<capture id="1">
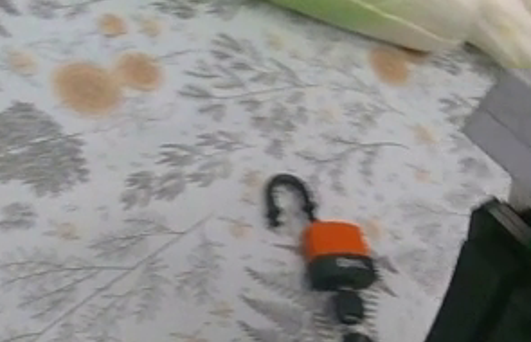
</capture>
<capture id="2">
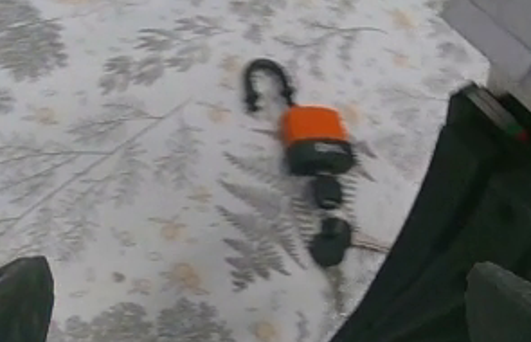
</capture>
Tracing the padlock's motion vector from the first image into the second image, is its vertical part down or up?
up
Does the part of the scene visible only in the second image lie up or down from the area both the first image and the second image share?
down
